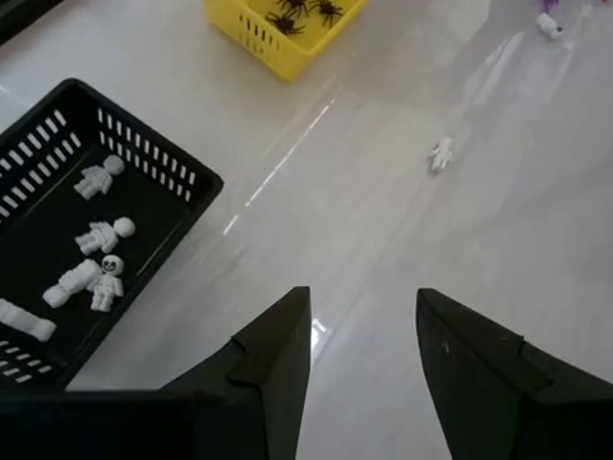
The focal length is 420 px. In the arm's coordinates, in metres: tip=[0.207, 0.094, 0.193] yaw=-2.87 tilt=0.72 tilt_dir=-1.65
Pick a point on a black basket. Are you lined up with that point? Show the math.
Black basket: pixel (160, 159)
Where the gripper would land if lowered straight down: (262, 347)
Gap right in the picture ≈ -0.077 m
Gap up in the picture ≈ 0.115 m
Picture right, in the arm's axes = (cos(yaw), sin(yaw)) = (cos(-2.87), sin(-2.87)) = (-0.963, -0.268)
Picture up, in the arm's axes = (-sin(yaw), cos(yaw)) = (0.268, -0.963)
Move = gap right × picture right + gap up × picture up = -0.077 × (-0.963, -0.268) + 0.115 × (0.268, -0.963) = (0.105, -0.090) m
Goal = tip + move = (0.207, 0.094) + (0.105, -0.090) = (0.312, 0.004) m
Distance to move = √(0.105² + (-0.090)²) = 0.138 m
Lined up (within 0.02 m)? 0.138 ≥ 0.02, so no
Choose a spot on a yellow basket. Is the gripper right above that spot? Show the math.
Yellow basket: pixel (250, 32)
Where the gripper would land if lowered straight down: (262, 347)
Gap right in the picture ≈ -0.026 m
Gap up in the picture ≈ 0.236 m
Picture right, in the arm's axes = (cos(yaw), sin(yaw)) = (cos(-2.87), sin(-2.87)) = (-0.963, -0.268)
Picture up, in the arm's axes = (-sin(yaw), cos(yaw)) = (0.268, -0.963)
Move = gap right × picture right + gap up × picture up = -0.026 × (-0.963, -0.268) + 0.236 × (0.268, -0.963) = (0.088, -0.220) m
Goal = tip + move = (0.207, 0.094) + (0.088, -0.220) = (0.295, -0.126) m
Distance to move = √(0.088² + (-0.220)²) = 0.237 m
Lined up (within 0.02 m)? 0.237 ≥ 0.02, so no
